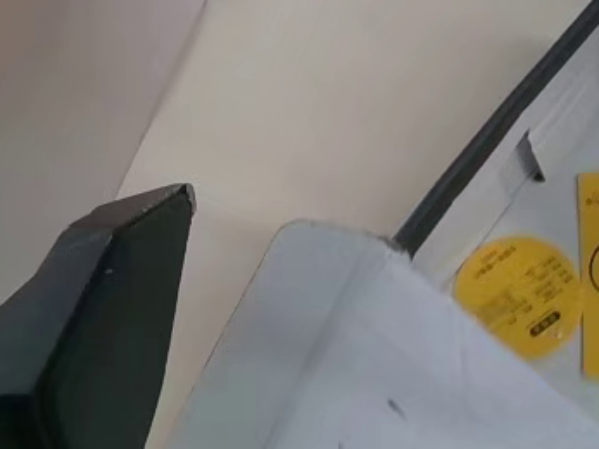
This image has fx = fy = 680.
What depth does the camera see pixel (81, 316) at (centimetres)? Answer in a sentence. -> Pixel (81, 316) is at a depth of 7.0 centimetres.
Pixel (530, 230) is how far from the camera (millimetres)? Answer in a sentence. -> Along the camera's viewing axis, pixel (530, 230) is 246 millimetres out.
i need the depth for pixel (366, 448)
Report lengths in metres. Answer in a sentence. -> The z-distance from the camera to pixel (366, 448) is 0.219 metres.
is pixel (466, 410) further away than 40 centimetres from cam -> No
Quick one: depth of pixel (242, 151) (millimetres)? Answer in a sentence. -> Relative to the camera, pixel (242, 151) sits at a depth of 295 millimetres.
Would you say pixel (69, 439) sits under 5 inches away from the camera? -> Yes
